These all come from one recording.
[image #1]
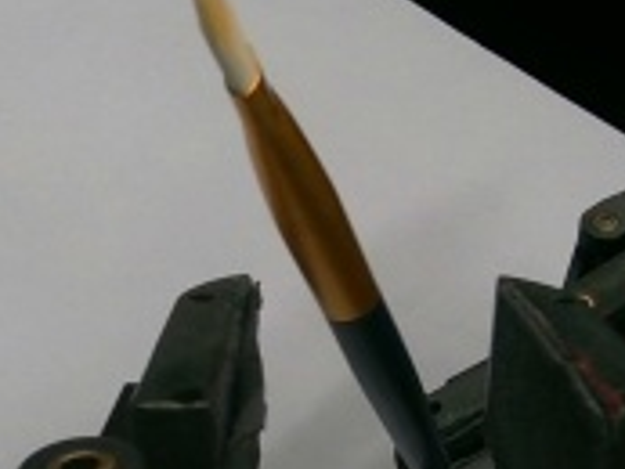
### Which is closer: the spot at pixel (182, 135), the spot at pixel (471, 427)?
spot at pixel (471, 427)

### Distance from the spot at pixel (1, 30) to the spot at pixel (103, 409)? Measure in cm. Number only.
20.0

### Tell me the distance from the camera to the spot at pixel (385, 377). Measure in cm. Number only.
11.6

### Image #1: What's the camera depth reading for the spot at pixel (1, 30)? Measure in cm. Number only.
34.9

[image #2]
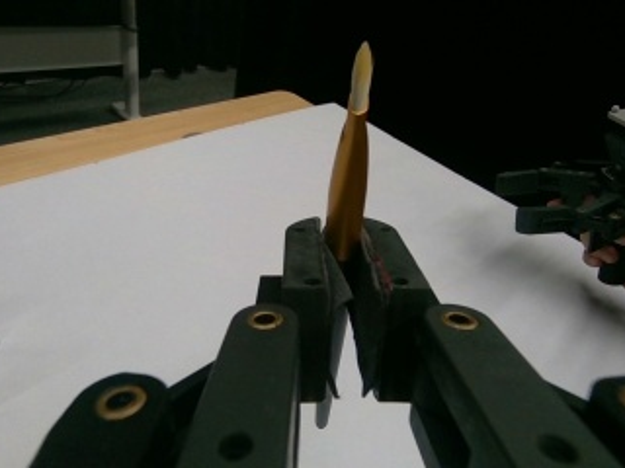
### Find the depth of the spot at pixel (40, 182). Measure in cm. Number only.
38.5

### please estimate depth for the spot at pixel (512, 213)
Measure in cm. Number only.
55.7

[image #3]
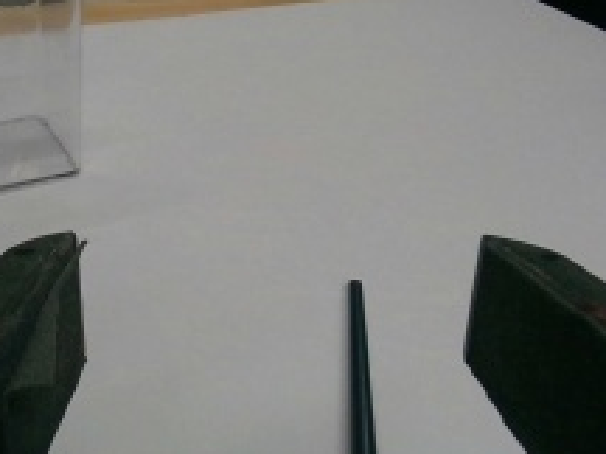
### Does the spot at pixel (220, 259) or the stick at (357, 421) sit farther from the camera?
spot at pixel (220, 259)

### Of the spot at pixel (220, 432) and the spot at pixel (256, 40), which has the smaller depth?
spot at pixel (220, 432)

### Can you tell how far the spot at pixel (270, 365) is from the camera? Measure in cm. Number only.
21.6

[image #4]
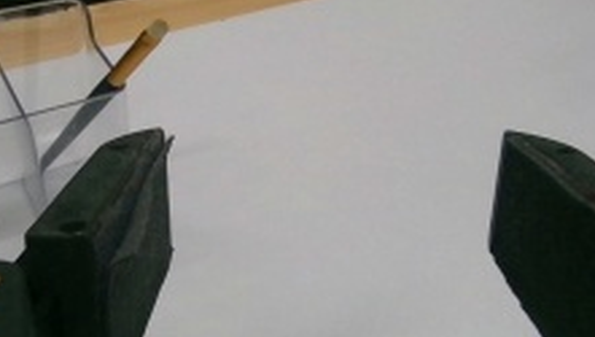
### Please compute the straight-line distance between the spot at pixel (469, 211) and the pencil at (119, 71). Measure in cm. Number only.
21.8

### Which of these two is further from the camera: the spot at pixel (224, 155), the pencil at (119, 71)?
spot at pixel (224, 155)

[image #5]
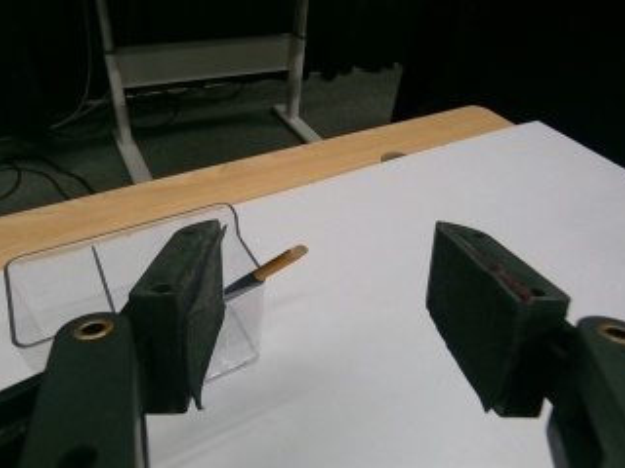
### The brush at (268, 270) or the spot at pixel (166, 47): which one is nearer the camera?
brush at (268, 270)

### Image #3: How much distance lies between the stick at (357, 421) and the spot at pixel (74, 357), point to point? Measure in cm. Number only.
13.3

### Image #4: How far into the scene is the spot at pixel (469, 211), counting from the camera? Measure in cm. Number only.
35.1

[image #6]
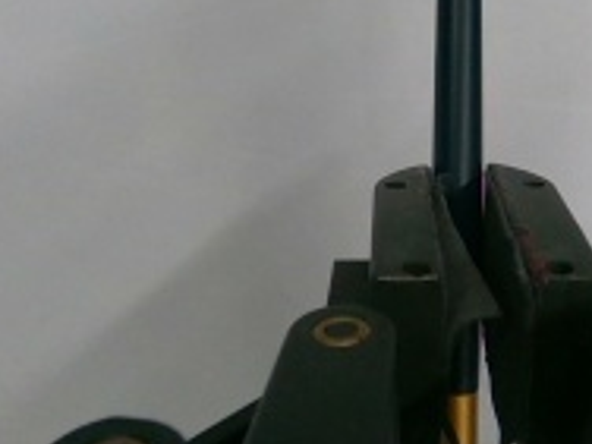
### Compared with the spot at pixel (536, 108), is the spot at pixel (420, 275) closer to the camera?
Yep.

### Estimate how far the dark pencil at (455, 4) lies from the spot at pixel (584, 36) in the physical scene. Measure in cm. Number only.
7.8

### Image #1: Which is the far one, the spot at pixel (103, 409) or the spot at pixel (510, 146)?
spot at pixel (510, 146)

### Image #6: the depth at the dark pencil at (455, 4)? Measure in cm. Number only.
9.4

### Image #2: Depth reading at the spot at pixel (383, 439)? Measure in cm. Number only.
27.9

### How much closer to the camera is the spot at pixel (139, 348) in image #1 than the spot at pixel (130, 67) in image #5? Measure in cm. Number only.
124.3

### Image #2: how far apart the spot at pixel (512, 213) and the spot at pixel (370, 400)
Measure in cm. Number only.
36.7

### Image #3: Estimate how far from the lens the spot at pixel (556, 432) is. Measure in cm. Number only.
8.3

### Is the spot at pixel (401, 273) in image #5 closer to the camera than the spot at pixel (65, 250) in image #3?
Nope.

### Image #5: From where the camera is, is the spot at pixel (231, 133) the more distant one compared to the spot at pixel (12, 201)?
Yep.

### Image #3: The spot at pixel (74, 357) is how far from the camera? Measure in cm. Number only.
8.9

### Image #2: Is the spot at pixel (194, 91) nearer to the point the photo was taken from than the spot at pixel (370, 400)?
Nope.

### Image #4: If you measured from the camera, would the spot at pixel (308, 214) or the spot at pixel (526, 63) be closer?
spot at pixel (308, 214)

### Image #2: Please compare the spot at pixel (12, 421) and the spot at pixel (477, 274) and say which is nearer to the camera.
spot at pixel (12, 421)

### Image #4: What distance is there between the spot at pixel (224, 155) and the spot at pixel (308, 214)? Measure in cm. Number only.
6.6

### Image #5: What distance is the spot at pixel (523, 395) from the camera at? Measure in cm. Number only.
7.7

